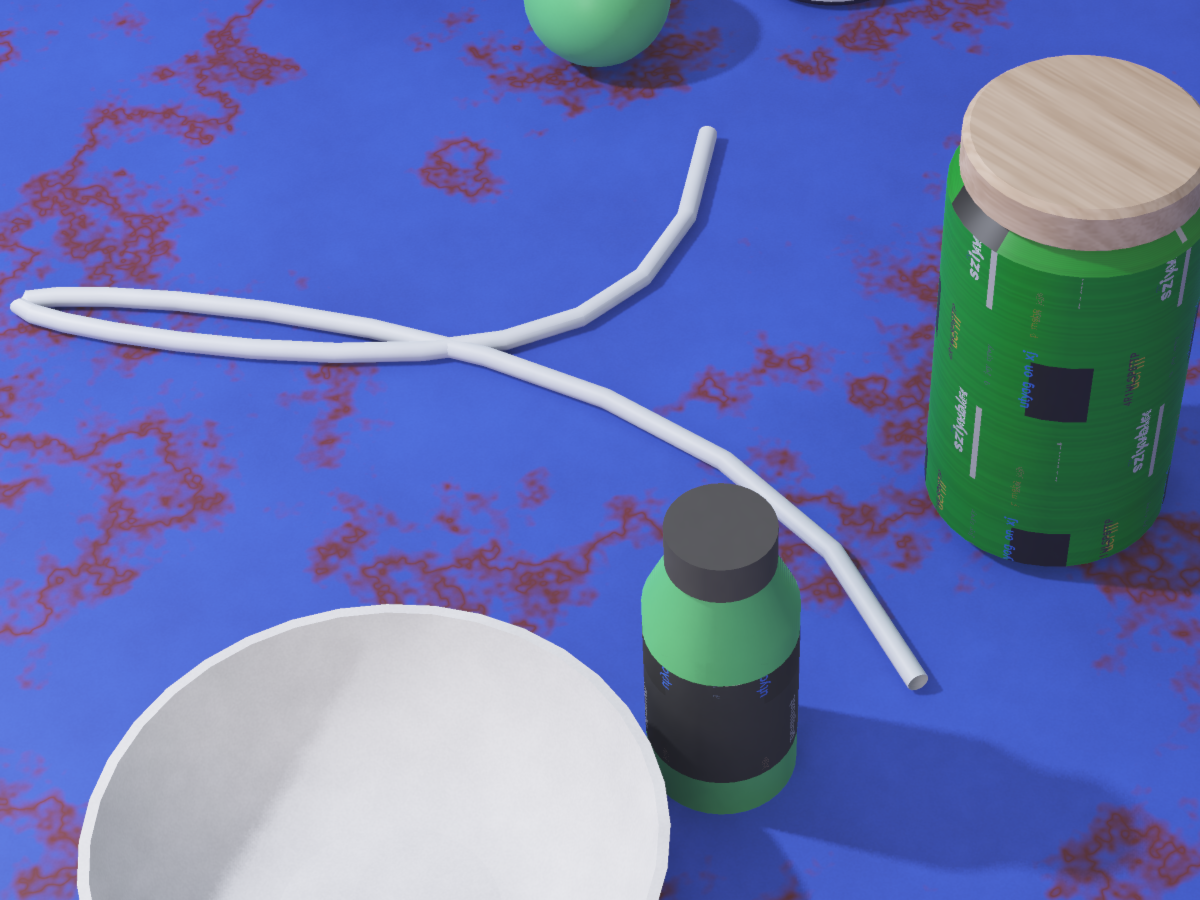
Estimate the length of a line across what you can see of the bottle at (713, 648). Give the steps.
True size ~ 4.2 cm
Edge pixels: (643, 648), (799, 648)
Size in pixels = 799 - 643 = 156 px
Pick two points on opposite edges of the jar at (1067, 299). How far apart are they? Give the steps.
True size ~ 15.3 cm
Edge pixels: (1047, 565), (1087, 55)
Size in pixels = sqrt((1087 - 1047)**2 + (565 - 55)**2) = 512 px
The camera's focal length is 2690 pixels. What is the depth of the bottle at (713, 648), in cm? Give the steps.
Depth = focal length * true size / size in pixels = 2690 * 4.2 / 156 = 72.4 cm
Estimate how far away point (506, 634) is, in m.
0.741
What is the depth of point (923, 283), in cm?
89.4
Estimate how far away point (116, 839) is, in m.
0.711
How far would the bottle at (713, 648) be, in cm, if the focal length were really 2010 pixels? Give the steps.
Depth = focal length * true size / size in pixels = 2010 * 4.2 / 156 = 54.1 cm
